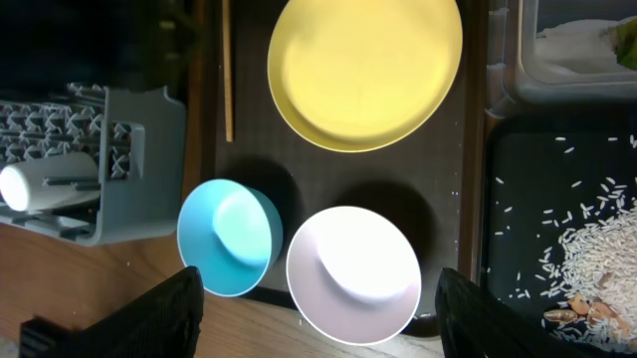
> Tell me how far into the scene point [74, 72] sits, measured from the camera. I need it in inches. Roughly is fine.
8 inches
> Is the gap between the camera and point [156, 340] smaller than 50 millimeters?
no
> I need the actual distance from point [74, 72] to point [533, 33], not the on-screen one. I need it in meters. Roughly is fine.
0.33 meters
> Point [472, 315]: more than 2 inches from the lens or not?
yes
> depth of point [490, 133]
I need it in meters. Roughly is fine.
0.27 meters
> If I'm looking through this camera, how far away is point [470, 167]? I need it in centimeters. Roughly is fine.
28 centimeters
